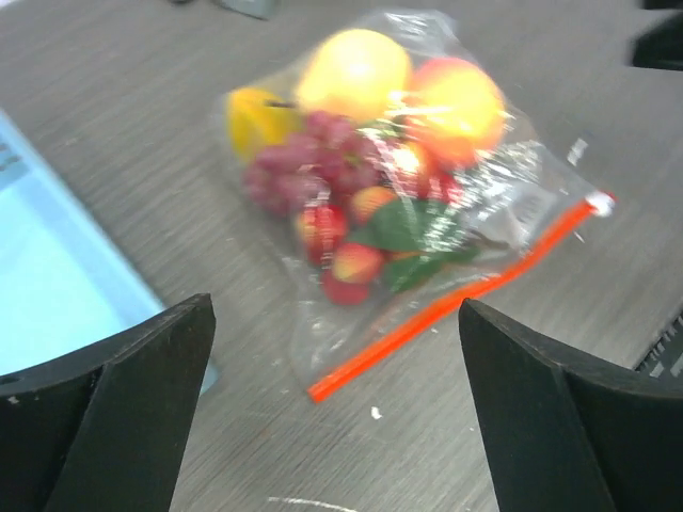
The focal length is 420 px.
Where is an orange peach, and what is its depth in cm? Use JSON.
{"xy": [456, 117], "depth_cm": 27.9}
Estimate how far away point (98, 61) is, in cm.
43.7
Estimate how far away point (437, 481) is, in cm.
29.8
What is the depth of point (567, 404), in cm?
7.9
